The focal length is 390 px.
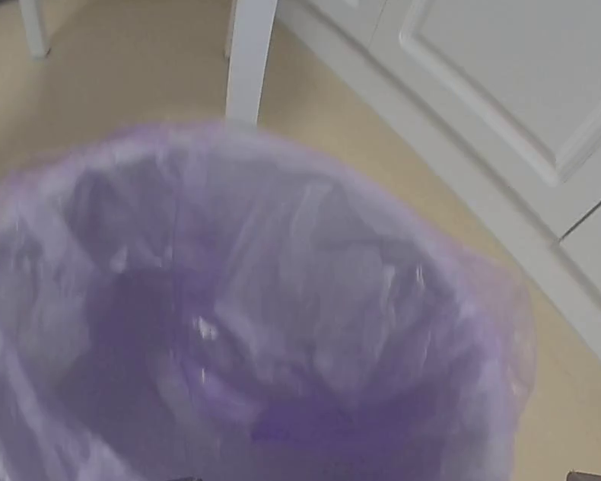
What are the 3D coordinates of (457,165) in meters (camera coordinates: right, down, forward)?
(0.224, -0.112, 0.538)

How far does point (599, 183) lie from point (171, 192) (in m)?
0.428

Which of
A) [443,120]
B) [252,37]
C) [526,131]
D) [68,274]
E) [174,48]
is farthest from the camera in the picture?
[174,48]

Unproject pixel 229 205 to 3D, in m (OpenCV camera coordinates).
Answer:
(-0.036, -0.018, 0.202)

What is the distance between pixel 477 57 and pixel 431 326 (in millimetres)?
418

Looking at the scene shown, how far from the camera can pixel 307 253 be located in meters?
0.196

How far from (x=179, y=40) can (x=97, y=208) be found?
0.597 metres

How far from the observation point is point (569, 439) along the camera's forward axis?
36.2 cm

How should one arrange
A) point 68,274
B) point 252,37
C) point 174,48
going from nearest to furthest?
point 68,274
point 252,37
point 174,48

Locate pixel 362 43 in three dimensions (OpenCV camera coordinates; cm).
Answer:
(8.9, -31.2, 59.0)

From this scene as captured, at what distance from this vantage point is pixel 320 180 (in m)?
0.194

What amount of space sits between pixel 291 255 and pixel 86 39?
68.1 centimetres

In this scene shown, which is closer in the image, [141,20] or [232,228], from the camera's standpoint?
[232,228]

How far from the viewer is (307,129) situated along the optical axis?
1.914ft

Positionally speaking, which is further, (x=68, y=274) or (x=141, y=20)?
(x=141, y=20)

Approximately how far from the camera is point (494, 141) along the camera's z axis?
0.464 meters

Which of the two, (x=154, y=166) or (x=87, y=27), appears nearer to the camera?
(x=154, y=166)

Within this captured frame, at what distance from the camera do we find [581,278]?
424 mm

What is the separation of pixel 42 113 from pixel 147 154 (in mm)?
468

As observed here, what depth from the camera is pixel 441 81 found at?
496 millimetres

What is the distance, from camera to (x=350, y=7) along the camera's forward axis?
1.903 ft

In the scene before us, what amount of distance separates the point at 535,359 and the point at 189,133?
1.494ft

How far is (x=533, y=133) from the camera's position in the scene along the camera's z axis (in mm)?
412
